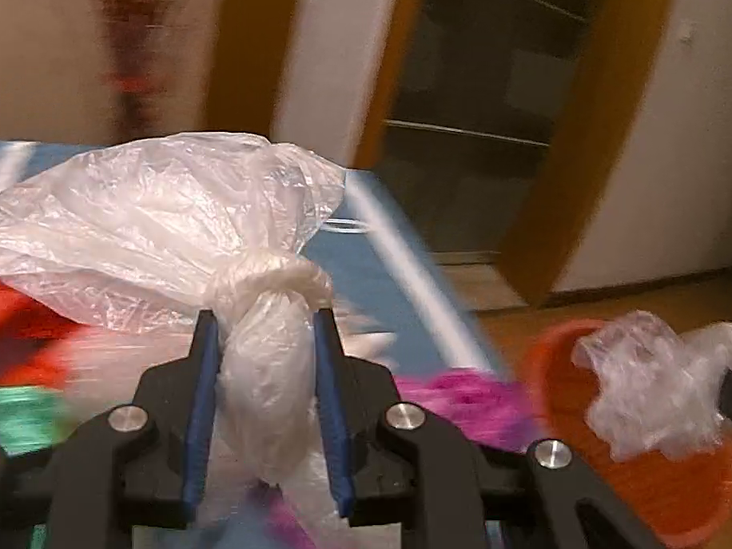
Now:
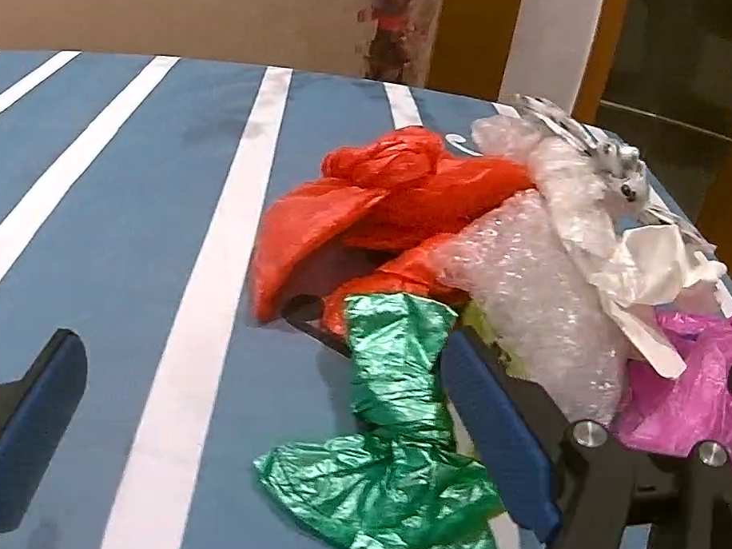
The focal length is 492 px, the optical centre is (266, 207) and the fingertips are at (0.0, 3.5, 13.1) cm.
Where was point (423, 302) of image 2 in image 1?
[49, 392]
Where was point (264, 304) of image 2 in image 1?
out of view
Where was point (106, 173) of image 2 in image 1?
out of view
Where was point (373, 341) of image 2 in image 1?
[7, 427]
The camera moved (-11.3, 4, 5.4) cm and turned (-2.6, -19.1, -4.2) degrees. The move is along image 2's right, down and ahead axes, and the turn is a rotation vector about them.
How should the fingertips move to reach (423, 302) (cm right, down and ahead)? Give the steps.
Match in image 1: (49, 392)
Lens distortion: too large to triangulate
Depth by eye ≈ 20.7 cm
Right of the camera ≈ 6.9 cm
Down from the camera ≈ 4.2 cm
From the fingertips = (right, down, depth) - fingertips = (6.9, 4.2, 20.7) - (0.0, 3.5, 13.1) = (6.9, 0.7, 7.6) cm
Between the fingers? no
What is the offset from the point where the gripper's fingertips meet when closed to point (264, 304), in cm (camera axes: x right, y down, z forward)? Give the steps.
Match in image 1: out of view, so can't triangulate
Depth by eye ≈ 23.9 cm
Right of the camera = (x - centre x) · depth / focal length = (264 - 266) · 23.9 / 492 = -0.1 cm
Down from the camera = (y - centre y) · depth / focal length = (304 - 207) · 23.9 / 492 = 4.7 cm
From the fingertips = (right, down, depth) - fingertips = (-0.1, 4.7, 23.9) - (0.0, 3.5, 13.1) = (-0.1, 1.2, 10.8) cm
Between the fingers? no
